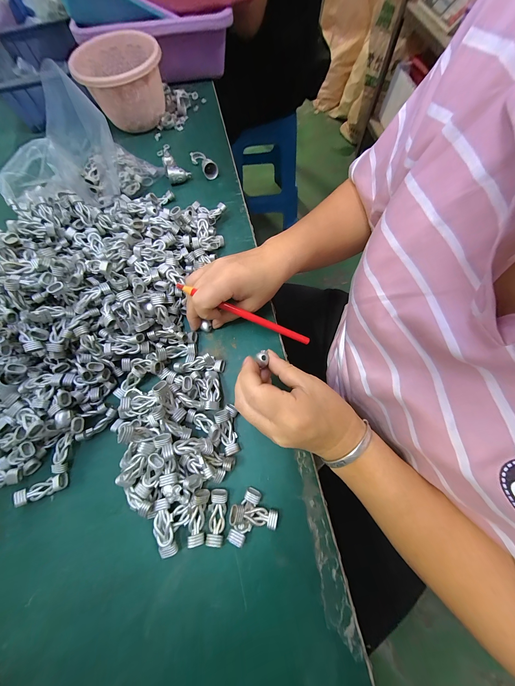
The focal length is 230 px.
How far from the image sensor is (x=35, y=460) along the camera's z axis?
235 mm

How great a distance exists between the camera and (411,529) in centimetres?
18.3

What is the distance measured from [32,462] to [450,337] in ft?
1.32

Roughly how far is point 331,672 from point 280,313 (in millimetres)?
385

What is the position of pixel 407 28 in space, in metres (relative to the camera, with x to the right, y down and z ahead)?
(0.597, -1.248, 0.902)

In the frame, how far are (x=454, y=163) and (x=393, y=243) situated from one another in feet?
0.19

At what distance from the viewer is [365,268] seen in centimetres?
22.5

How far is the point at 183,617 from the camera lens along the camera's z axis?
0.638 feet

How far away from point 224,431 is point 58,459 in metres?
0.17

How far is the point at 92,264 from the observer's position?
265 millimetres

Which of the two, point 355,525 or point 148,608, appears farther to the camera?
point 355,525

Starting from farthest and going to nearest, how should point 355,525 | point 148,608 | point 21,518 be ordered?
point 355,525 → point 21,518 → point 148,608

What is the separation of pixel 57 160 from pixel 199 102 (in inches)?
12.11

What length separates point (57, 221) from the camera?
29.8 centimetres

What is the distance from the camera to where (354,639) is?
0.19 m

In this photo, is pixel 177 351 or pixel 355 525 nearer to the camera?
pixel 177 351

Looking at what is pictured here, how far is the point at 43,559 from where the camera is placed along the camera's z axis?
0.697 ft

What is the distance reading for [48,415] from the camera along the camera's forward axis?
0.773 feet

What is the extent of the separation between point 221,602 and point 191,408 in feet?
0.55

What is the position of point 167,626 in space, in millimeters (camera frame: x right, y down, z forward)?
(-76, 239, 192)

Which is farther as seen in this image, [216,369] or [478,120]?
[216,369]

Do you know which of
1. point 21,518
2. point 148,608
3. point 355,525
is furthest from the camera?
point 355,525

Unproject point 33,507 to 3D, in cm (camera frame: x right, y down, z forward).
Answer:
(-22.2, 16.2, 22.5)
